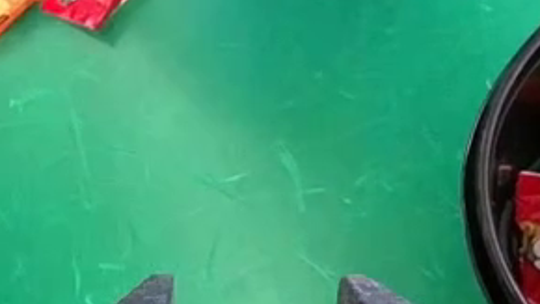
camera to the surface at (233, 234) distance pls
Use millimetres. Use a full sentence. Looking through the camera, the surface at (233, 234) is about 328 mm away.
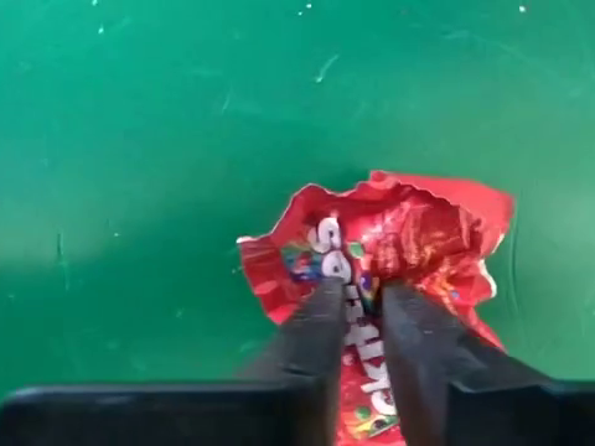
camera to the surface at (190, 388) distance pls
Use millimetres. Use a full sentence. Looking through the camera, the surface at (190, 388) is about 36 mm away.
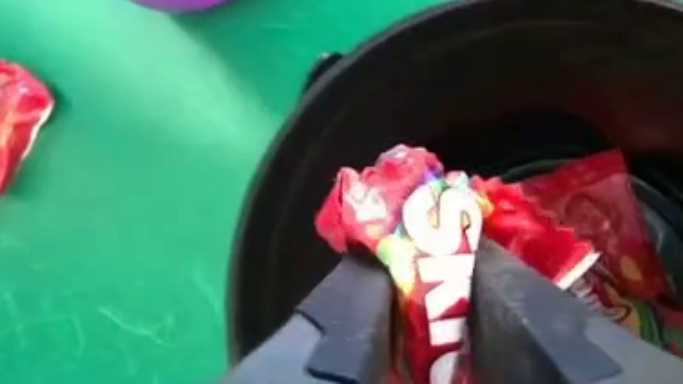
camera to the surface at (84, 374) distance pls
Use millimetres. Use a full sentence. Looking through the camera, the surface at (84, 374) is about 317 mm away.
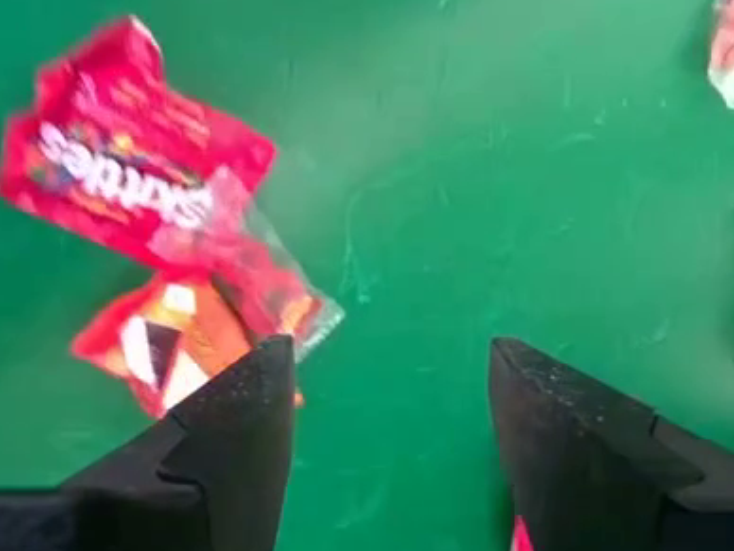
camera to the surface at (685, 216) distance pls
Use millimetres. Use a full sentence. Looking through the camera, the surface at (685, 216) is about 329 mm away.
